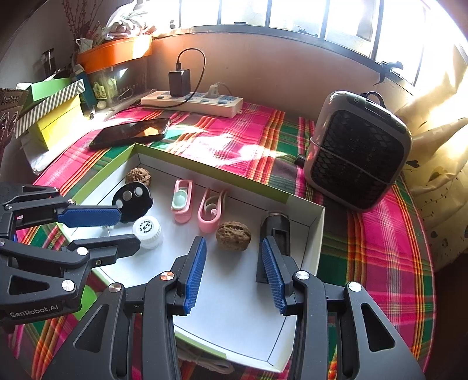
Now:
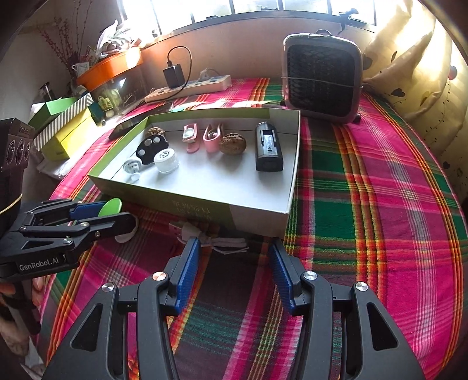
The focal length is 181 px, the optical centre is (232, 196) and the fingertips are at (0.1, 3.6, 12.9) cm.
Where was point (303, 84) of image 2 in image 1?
[334, 161]
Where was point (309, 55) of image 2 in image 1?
[355, 129]
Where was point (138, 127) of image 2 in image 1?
[120, 157]
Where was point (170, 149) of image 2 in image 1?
[154, 218]
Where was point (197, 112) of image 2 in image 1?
[196, 164]
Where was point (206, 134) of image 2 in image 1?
[203, 207]
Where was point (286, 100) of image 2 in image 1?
[307, 170]
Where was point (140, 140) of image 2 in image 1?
[121, 180]
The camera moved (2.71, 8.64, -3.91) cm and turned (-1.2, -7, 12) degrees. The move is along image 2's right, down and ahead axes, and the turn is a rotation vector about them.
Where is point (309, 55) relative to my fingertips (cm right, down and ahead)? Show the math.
Match in image 1: (355, 129)
Lens distortion: noticeable, but triangulation still works here
With the camera's turn undone = (355, 129) rotated by (1.2, 7, -12) degrees = (372, 89)
Disparity in x = 372 - 309 = 63 px
Pixels from centre = 372 - 232 = 140 px
Depth = (focal length × move right - pixels from centre × move ahead) / disparity = (181 × 2.71 - 140 × (-3.91)) / 63 = (490.51 - (-547.4)) / 63 = 1037.91 / 63 = 16.5 cm
Right of the camera ≈ 9.9 cm
Down from the camera ≈ -18.3 cm
Offset = (right, down, depth) - fingertips = (9.9, -18.3, 16.5) - (0.1, 3.6, 12.9) = (9.8, -21.9, 3.6) cm
Between the fingers? no
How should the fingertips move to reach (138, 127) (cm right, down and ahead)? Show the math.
Match in image 1: (120, 157)
Lens distortion: too large to triangulate
Depth ≈ 24.6 cm
Right of the camera ≈ -15.1 cm
Down from the camera ≈ -11.0 cm
Offset = (right, down, depth) - fingertips = (-15.1, -11.0, 24.6) - (0.1, 3.6, 12.9) = (-15.2, -14.6, 11.7) cm
Between the fingers? no
